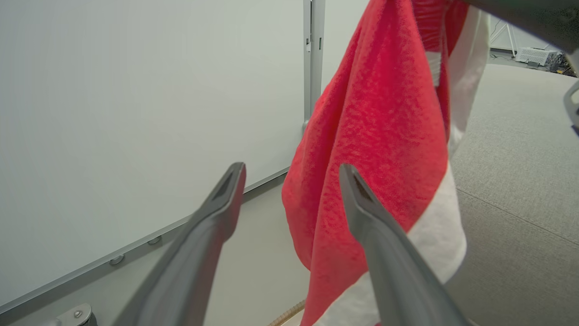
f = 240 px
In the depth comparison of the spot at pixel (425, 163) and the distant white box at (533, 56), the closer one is the spot at pixel (425, 163).
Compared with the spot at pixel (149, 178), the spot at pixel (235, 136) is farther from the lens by 11 centimeters.
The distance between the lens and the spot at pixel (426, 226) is 11 centimeters.
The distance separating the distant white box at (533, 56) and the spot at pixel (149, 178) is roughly 393 centimeters.
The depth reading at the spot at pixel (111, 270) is 61 centimeters.
